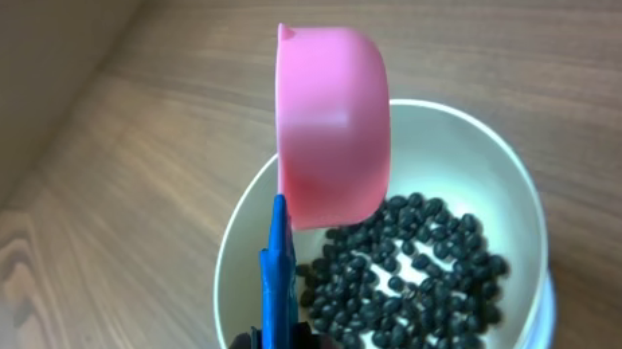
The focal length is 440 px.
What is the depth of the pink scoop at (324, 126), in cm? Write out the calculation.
Actual size ≈ 3.2 cm
Edge pixels: (277, 126), (388, 126)
Apparent size = 388 - 277 = 111 px
Distance from the camera = focal length * actual size / apparent size = 440 * 3.2 / 111 = 12.7 cm
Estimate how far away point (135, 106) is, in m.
0.64
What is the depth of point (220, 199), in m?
0.44
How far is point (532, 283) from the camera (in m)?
0.17
